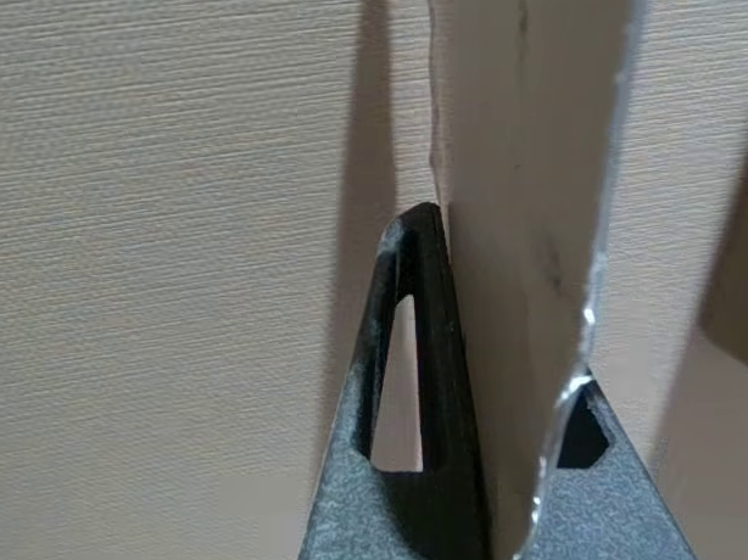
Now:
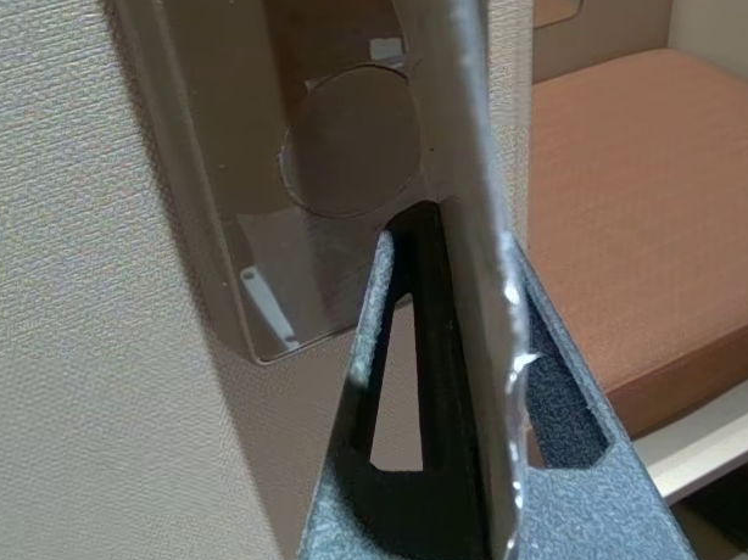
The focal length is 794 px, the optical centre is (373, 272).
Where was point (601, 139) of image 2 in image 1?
out of view
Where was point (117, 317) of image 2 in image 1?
[622, 281]
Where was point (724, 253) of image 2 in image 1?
out of view
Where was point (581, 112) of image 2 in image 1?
out of view
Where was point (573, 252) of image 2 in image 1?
out of view
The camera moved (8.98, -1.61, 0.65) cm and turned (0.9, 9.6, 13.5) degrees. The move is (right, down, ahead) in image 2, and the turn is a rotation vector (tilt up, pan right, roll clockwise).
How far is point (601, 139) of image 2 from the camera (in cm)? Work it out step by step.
In image 1: out of view, so can't triangulate
Depth ≈ 88.3 cm
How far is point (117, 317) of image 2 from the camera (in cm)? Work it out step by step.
In image 1: (622, 281)
Lens distortion: small
With the camera's turn undone = (622, 281) rotated by (-0.9, -9.6, -13.5) degrees = (480, 252)
Shift in x = 480 - 117 = 363 px
Pixels from centre = 480 - 373 = 107 px
Depth = (focal length · move right - pixels from centre · move ahead) / shift = (794 · 8.98 - 107 · 0.65) / 363 = (7130.12 - 69.55) / 363 = 7060.57 / 363 = 19.5 cm
